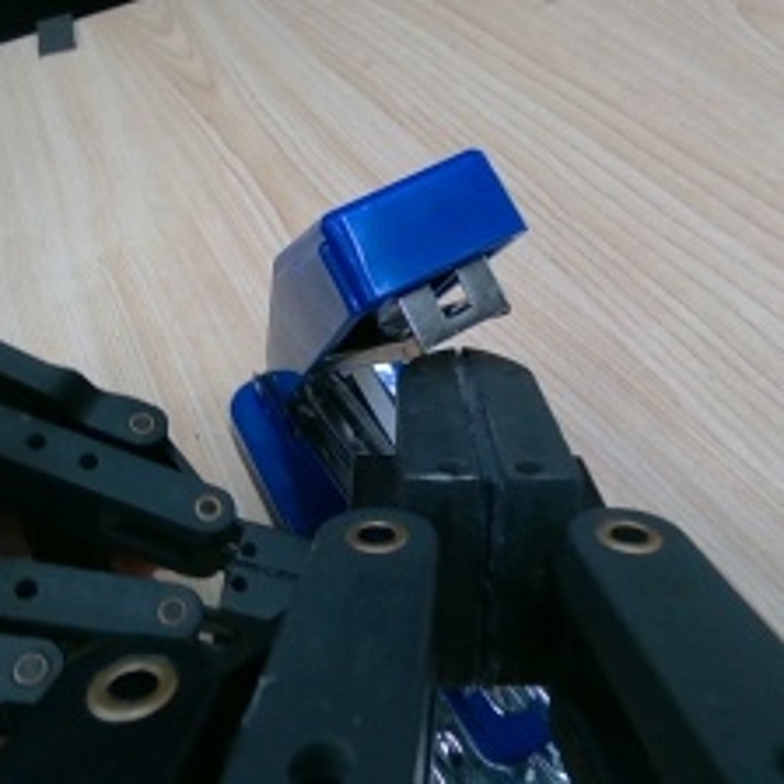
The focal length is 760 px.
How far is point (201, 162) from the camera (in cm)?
31.6
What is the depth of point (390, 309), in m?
0.11
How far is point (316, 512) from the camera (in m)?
0.18
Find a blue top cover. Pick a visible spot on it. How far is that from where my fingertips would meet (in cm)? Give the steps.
Where the fingertips would meet: pixel (453, 421), depth ≈ 11.2 cm
Blue top cover: pixel (439, 218), depth ≈ 9.5 cm
Forward = object depth − fingertip depth = 9.5 − 11.2 = -1.7 cm
Right of the fingertips ≈ -0.3 cm
Down from the fingertips ≈ -2.7 cm
Straight-line distance = √(forward² + right² + down²) = √((-1.7)² + (-0.3)² + (-2.7)²) = 3.2 cm
